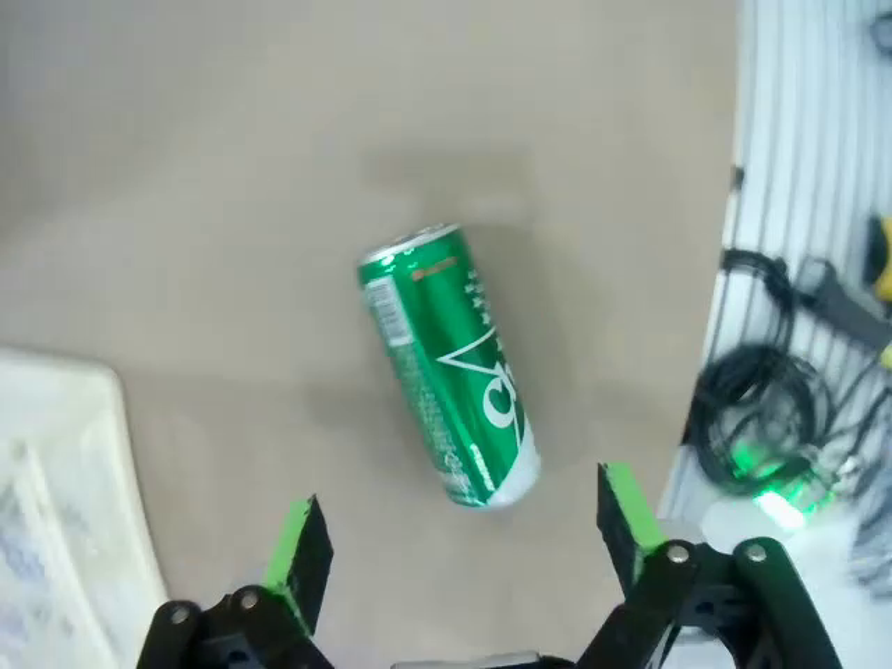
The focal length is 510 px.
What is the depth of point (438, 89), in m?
0.227
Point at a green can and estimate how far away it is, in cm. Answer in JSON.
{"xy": [425, 298], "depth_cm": 21.4}
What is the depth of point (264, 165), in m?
0.228
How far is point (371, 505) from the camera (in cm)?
27.6
